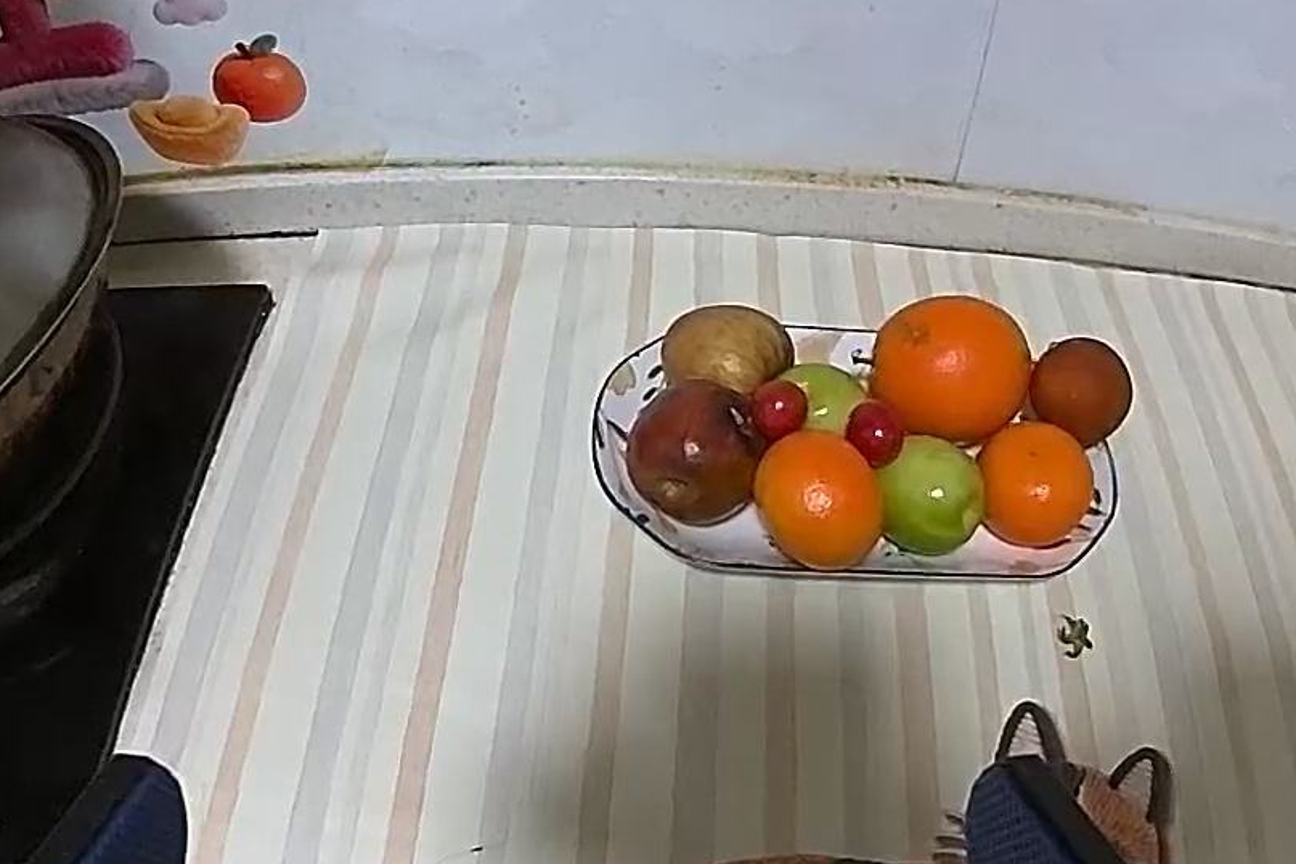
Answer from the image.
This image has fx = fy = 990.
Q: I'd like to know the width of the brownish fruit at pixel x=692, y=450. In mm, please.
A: 59 millimetres
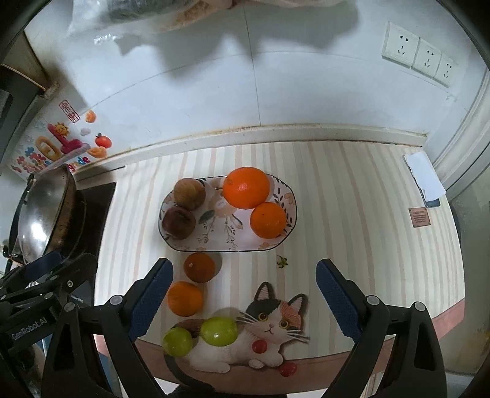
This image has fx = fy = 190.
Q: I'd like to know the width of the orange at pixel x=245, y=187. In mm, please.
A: 81 millimetres
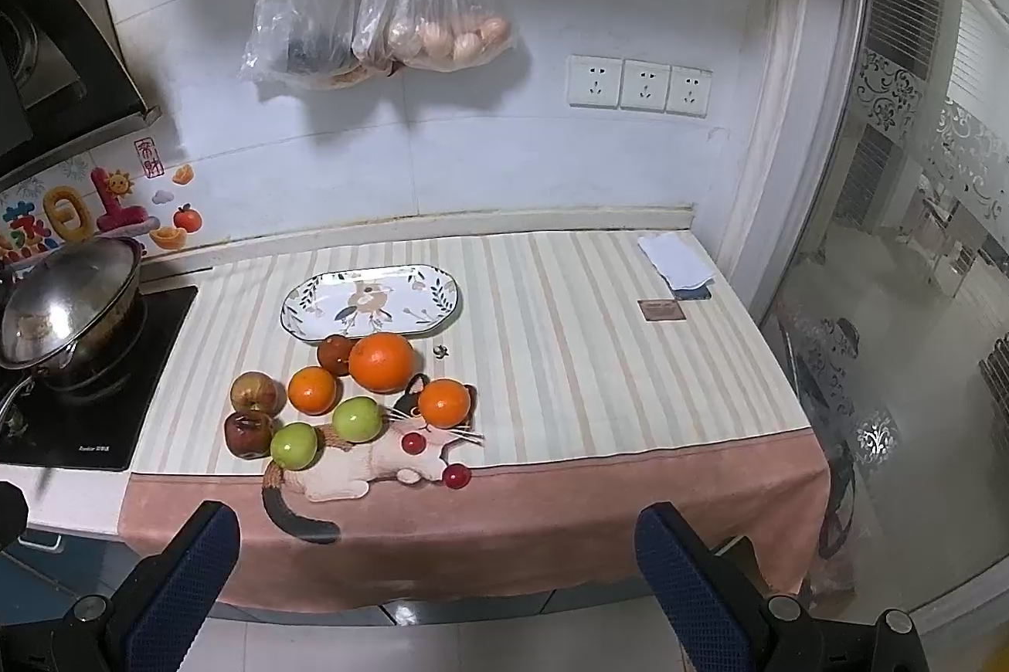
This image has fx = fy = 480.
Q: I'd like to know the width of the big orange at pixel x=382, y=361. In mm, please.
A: 85 millimetres
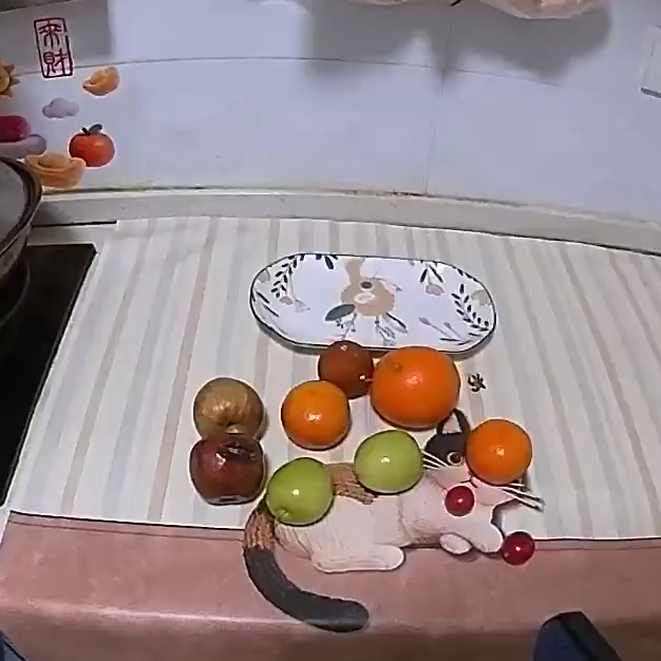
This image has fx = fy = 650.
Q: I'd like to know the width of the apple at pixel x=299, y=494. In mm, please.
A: 56 millimetres
